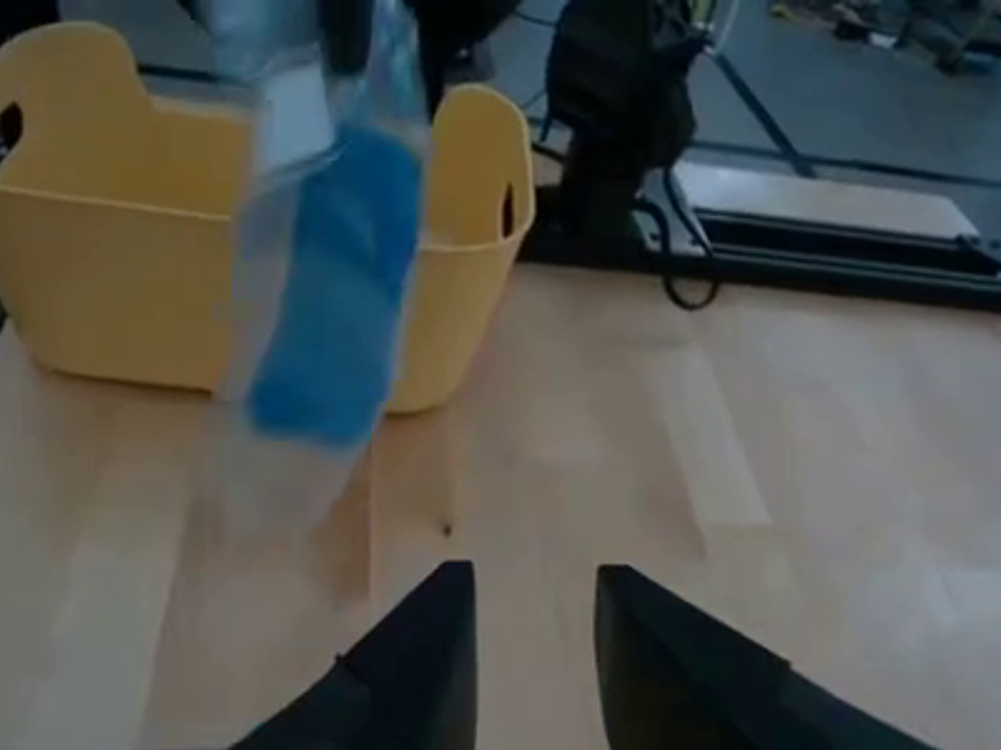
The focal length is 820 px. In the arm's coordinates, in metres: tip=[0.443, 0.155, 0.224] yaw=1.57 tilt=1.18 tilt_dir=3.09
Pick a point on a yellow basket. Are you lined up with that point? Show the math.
Yellow basket: pixel (96, 214)
Going straight down, the gripper lands: below the image
Gap right in the image: about -0.152 m
Gap up in the image: about 0.244 m
Image right, in the arm's axes = (cos(yaw), sin(yaw)) = (cos(1.57), sin(1.57)) = (0.001, 1.000)
Image up, in the arm's axes = (-sin(yaw), cos(yaw)) = (-1.000, 0.001)
Move = gap right * image right + gap up * image up = -0.152 * (0.001, 1.000) + 0.244 * (-1.000, 0.001) = (-0.244, -0.152) m
New position = tip + move = (0.443, 0.155) + (-0.244, -0.152) = (0.199, 0.003) m
Length of the move = sqrt((-0.244)^2 + (-0.152)^2) = 0.287 m
Lined up (within 0.02 m)? 0.287 >= 0.02, so no
